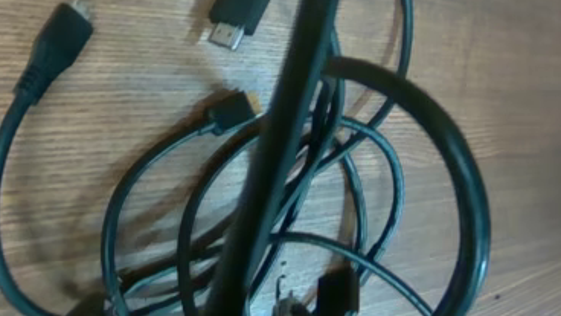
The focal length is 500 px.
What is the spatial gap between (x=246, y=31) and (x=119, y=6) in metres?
0.059

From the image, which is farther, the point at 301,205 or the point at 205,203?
the point at 301,205

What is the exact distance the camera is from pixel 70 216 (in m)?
0.191

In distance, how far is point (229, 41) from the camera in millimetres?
219

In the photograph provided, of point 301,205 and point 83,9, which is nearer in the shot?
point 83,9

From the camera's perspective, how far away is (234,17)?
213 millimetres

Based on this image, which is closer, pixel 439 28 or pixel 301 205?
pixel 301 205

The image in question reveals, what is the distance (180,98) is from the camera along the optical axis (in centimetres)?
21.5

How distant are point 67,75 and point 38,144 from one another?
0.029m

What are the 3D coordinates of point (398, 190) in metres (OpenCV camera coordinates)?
(0.070, 0.019, 0.318)

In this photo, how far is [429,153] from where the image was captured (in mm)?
349

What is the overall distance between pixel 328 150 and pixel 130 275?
0.128m

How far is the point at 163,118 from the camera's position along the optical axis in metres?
0.211

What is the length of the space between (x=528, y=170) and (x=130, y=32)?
0.371m

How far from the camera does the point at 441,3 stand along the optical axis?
0.326 meters

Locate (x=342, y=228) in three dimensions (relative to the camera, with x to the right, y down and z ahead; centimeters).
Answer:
(3.5, 4.1, 30.4)

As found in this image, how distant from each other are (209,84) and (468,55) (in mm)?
211

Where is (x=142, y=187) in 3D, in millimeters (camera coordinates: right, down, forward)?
(-60, 13, 210)

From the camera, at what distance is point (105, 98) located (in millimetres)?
192

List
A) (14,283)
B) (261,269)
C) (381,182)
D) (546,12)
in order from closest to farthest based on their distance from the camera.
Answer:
(14,283), (261,269), (381,182), (546,12)

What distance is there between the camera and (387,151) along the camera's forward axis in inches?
11.88

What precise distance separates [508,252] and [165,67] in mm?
363

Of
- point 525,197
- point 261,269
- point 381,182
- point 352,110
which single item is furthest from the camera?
point 525,197
